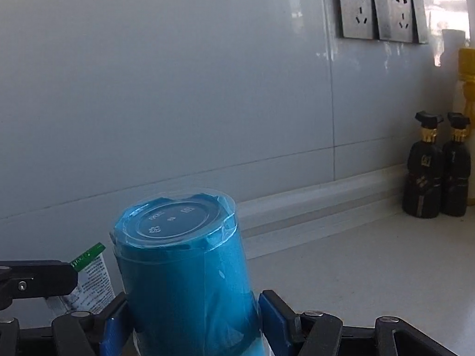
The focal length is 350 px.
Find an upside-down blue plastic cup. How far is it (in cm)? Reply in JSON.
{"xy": [185, 294], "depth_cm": 10.2}
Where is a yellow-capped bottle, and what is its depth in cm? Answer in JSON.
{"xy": [474, 117], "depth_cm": 39.2}
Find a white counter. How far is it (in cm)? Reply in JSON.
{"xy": [405, 289], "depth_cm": 32.3}
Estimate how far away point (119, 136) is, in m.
0.36
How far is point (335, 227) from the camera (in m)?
0.46
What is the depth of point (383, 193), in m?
0.47
